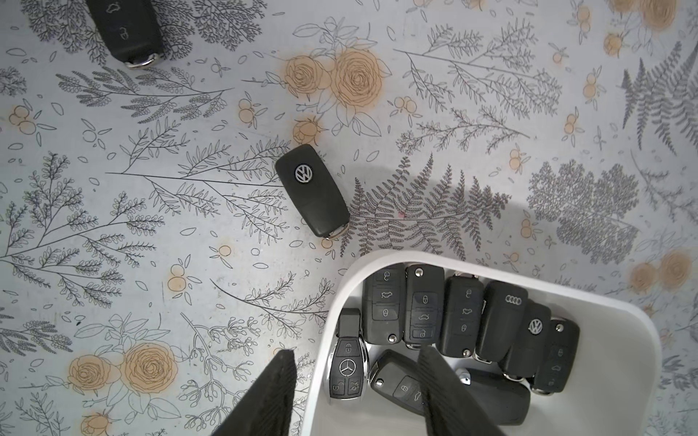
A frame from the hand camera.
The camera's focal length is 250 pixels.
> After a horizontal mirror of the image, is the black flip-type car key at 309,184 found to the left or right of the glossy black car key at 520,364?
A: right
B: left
A: right
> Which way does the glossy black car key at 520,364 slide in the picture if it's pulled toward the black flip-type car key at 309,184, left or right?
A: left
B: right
A: left
